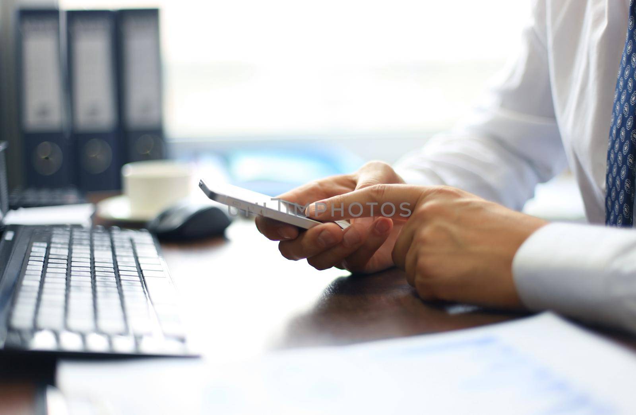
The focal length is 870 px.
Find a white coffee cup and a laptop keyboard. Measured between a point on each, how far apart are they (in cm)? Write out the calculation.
White coffee cup: at (155, 186), depth ≈ 104.0 cm
Laptop keyboard: at (96, 294), depth ≈ 66.2 cm
Offset across the image ≈ 9.5 cm
Depth offset = 104.0 - 66.2 = 37.8 cm
Distance = √(offset across the image² + depth offset²) = √(9.5² + 37.8²) = 39.0 cm
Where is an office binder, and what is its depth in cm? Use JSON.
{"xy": [94, 98], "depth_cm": 126.7}
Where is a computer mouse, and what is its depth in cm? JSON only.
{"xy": [190, 222], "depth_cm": 92.8}
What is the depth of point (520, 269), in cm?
66.4
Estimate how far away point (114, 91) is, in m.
1.272
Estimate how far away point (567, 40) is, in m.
0.930
